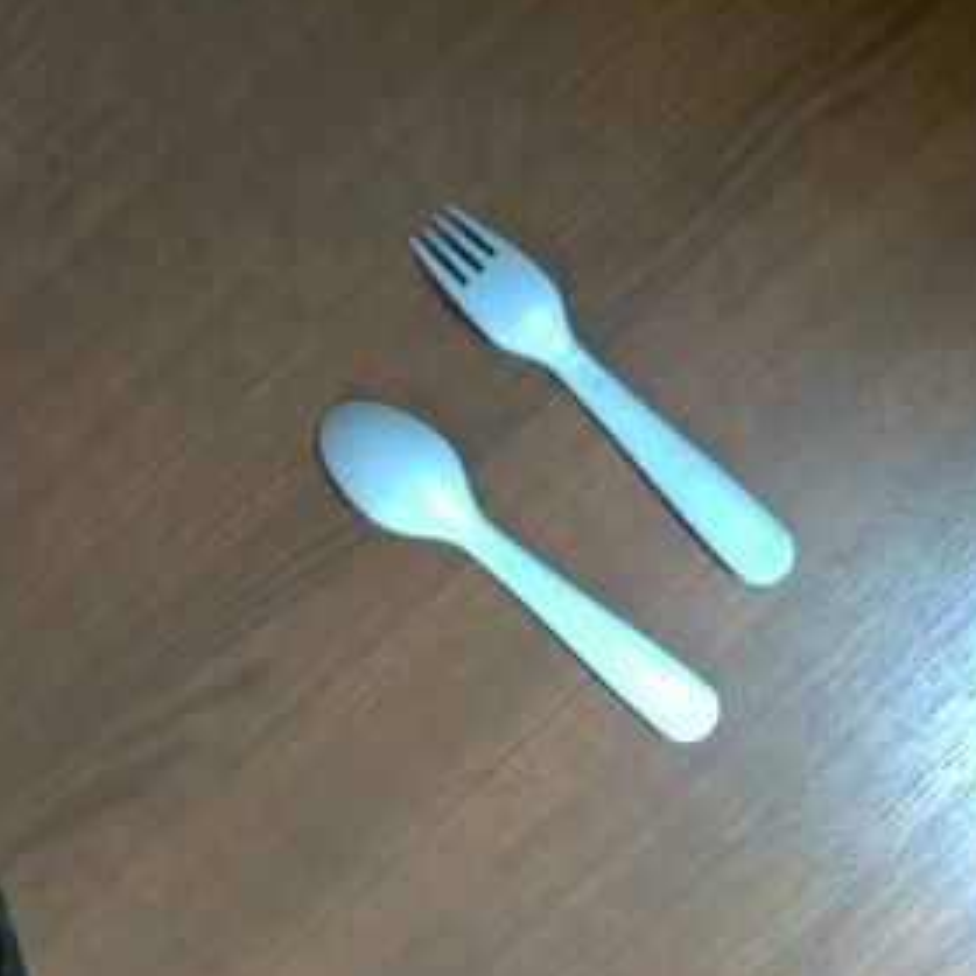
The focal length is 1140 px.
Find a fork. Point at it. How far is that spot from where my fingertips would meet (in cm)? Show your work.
Where the fingertips would meet: pixel (564, 945), depth ≈ 9.5 cm
Fork: pixel (481, 267), depth ≈ 35.3 cm
Forward = object depth − fingertip depth = 35.3 − 9.5 = 25.8 cm
Right of the fingertips ≈ -2.7 cm
Down from the fingertips ≈ -11.6 cm
Straight-line distance = √(forward² + right² + down²) = √(25.8² + (-2.7)² + (-11.6)²) = 28.4 cm
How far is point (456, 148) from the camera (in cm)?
35.4
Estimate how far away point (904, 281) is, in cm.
37.5
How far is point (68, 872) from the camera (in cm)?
36.3
